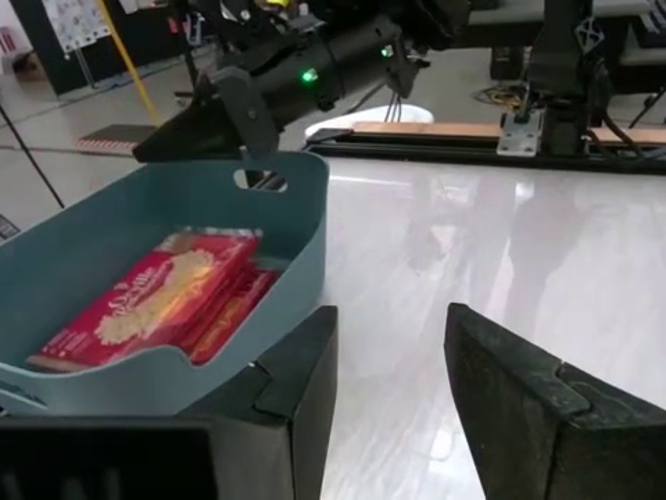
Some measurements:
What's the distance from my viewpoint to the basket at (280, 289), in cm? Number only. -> 32.3
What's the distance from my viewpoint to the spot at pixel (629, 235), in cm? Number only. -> 44.1
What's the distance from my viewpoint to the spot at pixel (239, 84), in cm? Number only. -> 25.9
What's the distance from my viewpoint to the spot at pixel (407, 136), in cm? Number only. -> 70.7
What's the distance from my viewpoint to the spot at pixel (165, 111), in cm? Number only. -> 409.2
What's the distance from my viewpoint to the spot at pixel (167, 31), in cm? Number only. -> 512.1
